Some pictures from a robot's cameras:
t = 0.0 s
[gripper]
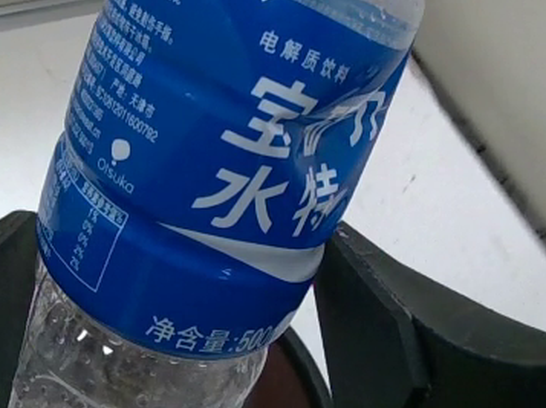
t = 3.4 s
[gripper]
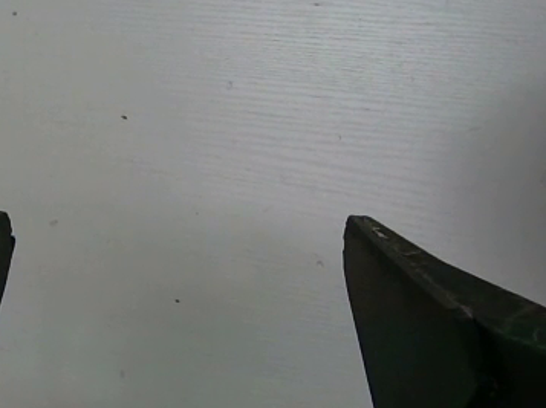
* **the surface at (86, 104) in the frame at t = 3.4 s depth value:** 0.376m
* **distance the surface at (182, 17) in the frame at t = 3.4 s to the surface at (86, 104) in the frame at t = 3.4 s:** 0.084m
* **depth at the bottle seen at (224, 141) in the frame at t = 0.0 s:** 0.100m
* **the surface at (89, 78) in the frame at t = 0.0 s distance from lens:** 0.108m
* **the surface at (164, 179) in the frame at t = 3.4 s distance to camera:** 0.376m
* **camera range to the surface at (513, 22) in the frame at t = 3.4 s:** 0.380m
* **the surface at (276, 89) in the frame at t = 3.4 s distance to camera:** 0.378m
